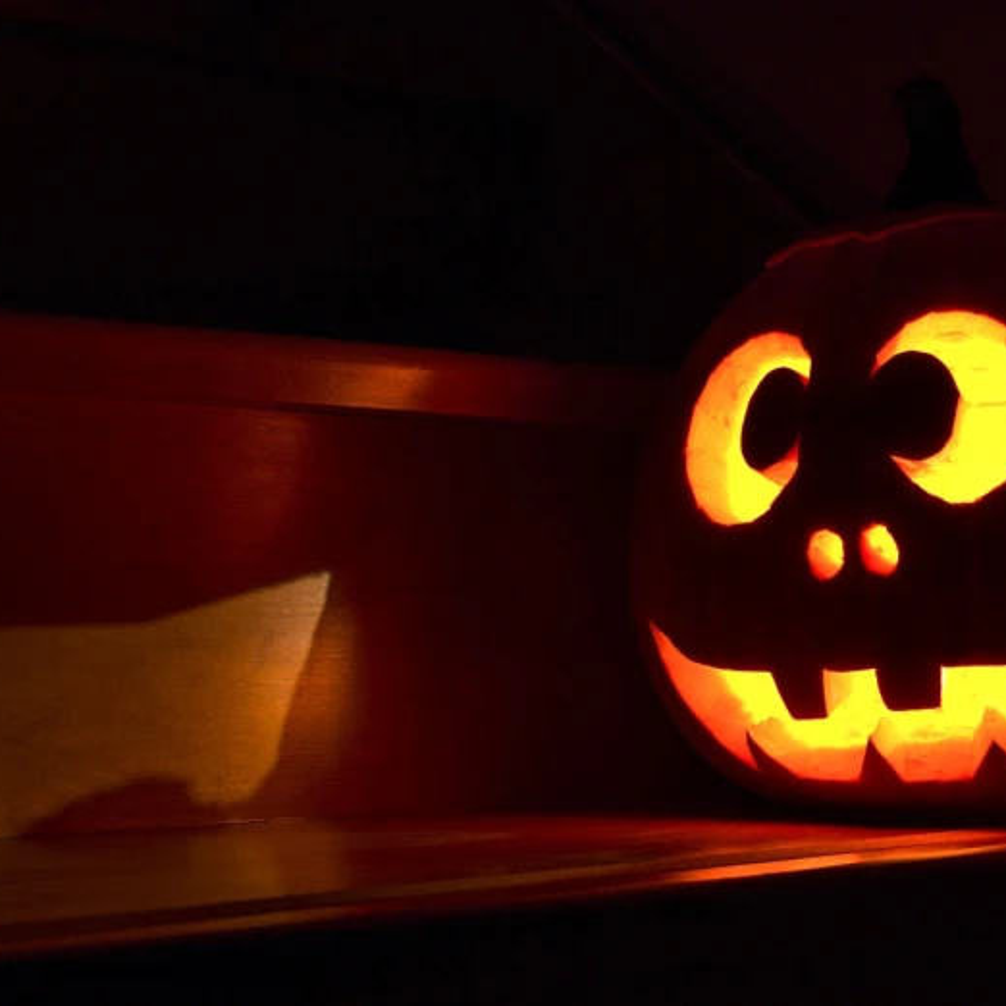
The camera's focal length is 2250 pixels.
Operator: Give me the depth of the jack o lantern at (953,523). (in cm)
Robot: around 90.3 centimetres
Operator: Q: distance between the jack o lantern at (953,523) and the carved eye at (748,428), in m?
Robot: around 0.106 metres
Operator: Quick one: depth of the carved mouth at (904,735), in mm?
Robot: around 919 millimetres
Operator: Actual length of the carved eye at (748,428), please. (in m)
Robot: around 0.088 metres
